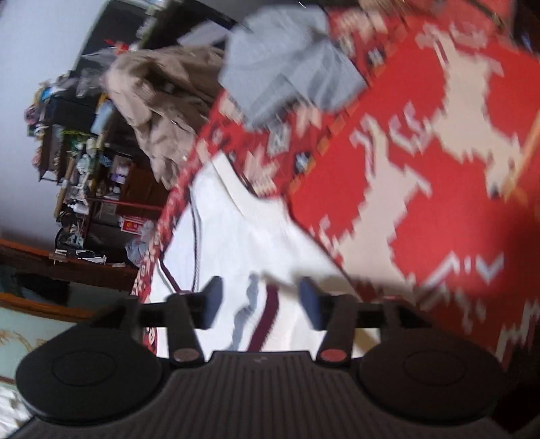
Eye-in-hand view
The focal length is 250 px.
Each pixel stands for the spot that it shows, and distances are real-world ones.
Straight-line distance, pixel (128, 235) to pixel (285, 34)?

Approx. 2.565 meters

Pixel (93, 112) — depth?

Approx. 1.189 meters

I want to know how far pixel (128, 235) is from the camera.

Approx. 2.349 meters

Is pixel (147, 224) out past 4 meters from the camera? True or false?

False

